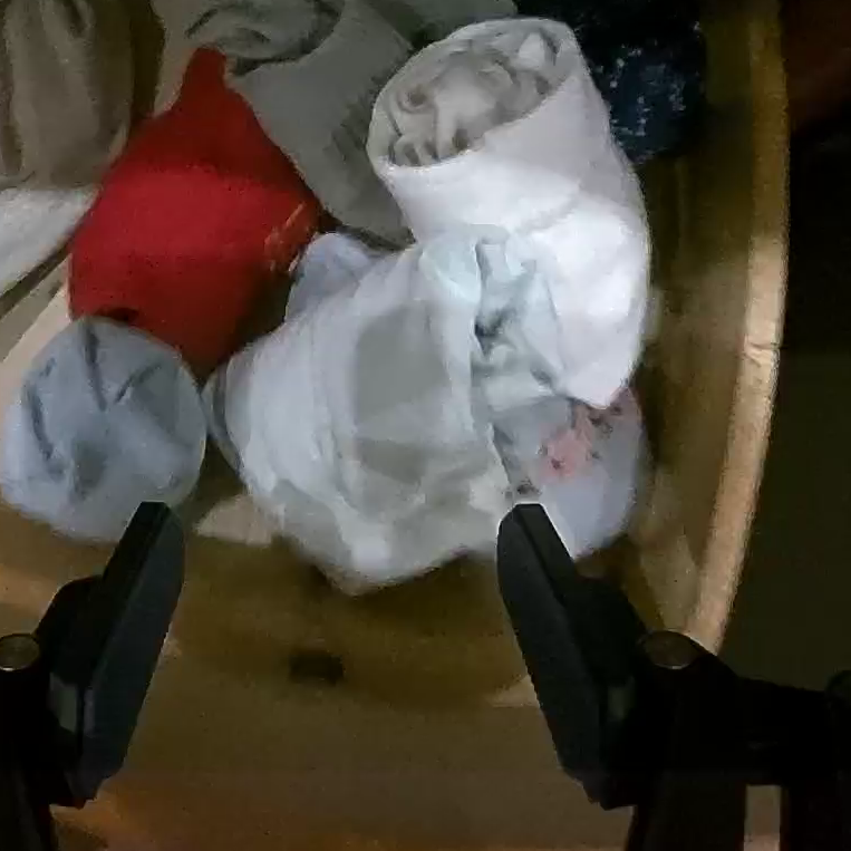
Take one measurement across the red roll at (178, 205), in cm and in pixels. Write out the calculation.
Physical size: about 6.3 cm
Opposite edges: (113, 164), (287, 273)
Size in the image = sqrt((287 - 113)^2 + (273 - 164)^2) = 205 px
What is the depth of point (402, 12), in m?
0.188
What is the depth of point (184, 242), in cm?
18.9
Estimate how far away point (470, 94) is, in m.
0.151
